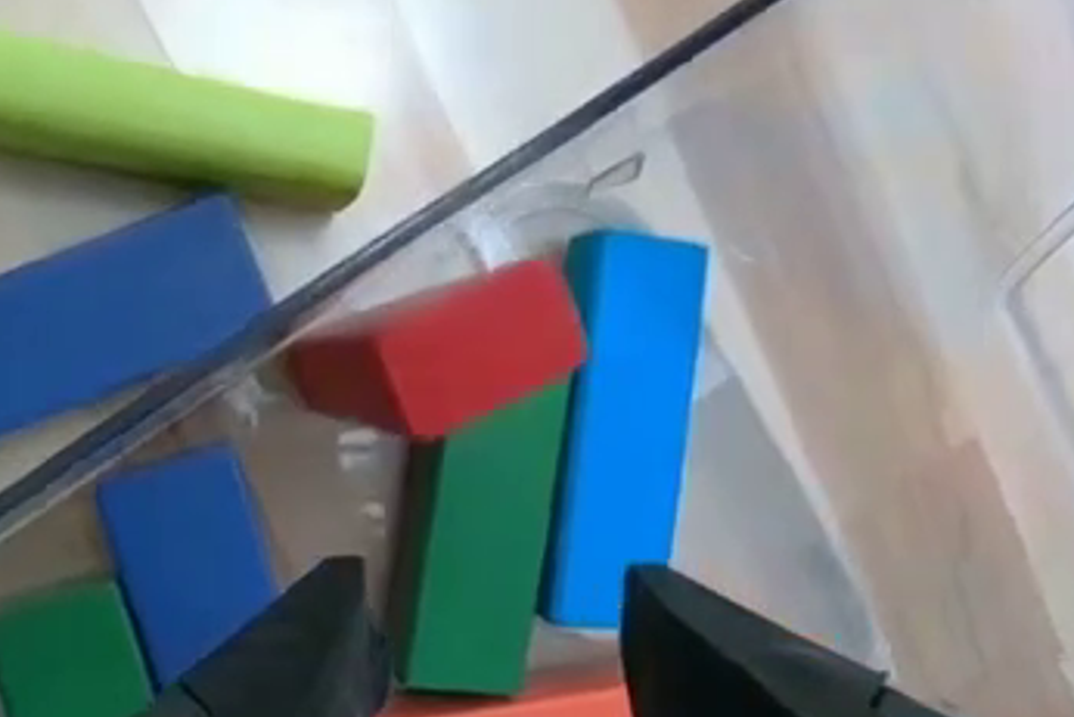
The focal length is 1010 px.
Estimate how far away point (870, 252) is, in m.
0.22
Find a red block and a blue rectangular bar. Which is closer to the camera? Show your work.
Red block: at (426, 361), depth ≈ 12.5 cm
Blue rectangular bar: at (631, 271), depth ≈ 18.8 cm
Comparison: 12.5 < 18.8
Answer: red block
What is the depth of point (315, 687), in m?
0.07
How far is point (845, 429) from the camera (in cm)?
22.6
